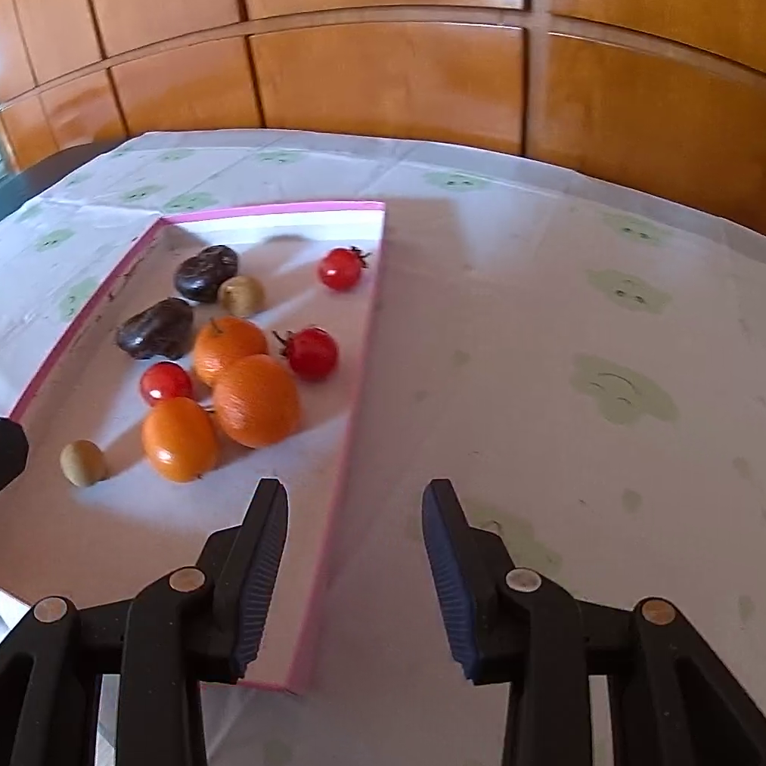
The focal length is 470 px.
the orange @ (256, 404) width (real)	1.5 inches
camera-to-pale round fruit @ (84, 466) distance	7.7 inches
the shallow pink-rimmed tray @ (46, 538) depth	7.3 inches
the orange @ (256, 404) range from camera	7.6 inches
